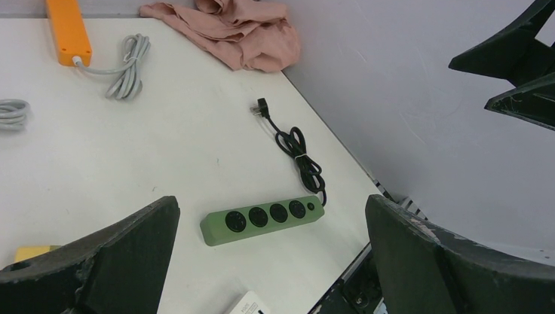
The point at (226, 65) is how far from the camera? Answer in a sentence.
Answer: The camera is separated from the point at (226, 65) by 788 mm.
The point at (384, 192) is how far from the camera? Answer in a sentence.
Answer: The camera is separated from the point at (384, 192) by 885 mm.
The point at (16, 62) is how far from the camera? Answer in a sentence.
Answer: The camera is separated from the point at (16, 62) by 515 mm.
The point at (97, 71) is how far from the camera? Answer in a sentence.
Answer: The camera is separated from the point at (97, 71) by 551 mm.
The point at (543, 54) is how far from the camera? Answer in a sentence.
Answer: The camera is separated from the point at (543, 54) by 344 mm.
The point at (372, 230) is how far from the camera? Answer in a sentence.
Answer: The camera is separated from the point at (372, 230) by 137 mm.
